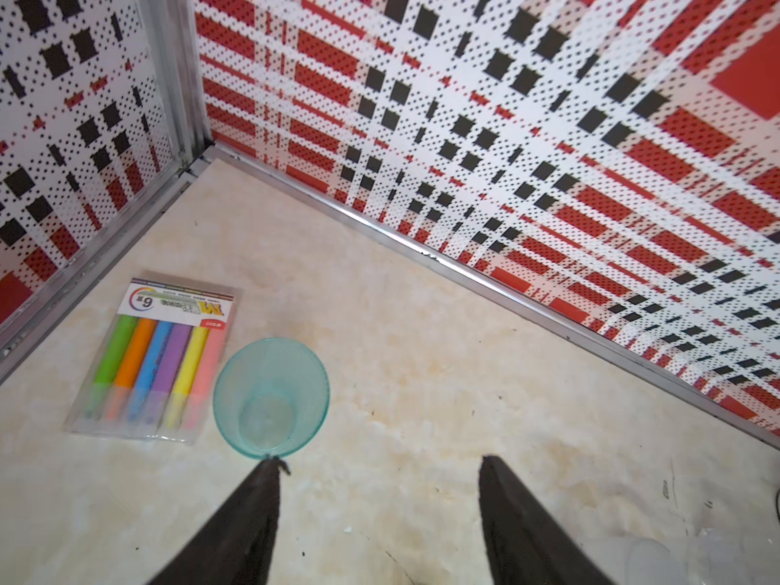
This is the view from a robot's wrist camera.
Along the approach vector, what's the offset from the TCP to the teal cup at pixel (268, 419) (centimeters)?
Around 18 cm forward.
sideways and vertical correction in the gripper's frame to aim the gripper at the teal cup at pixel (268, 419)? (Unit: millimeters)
Move 111 mm to the left and 171 mm down.
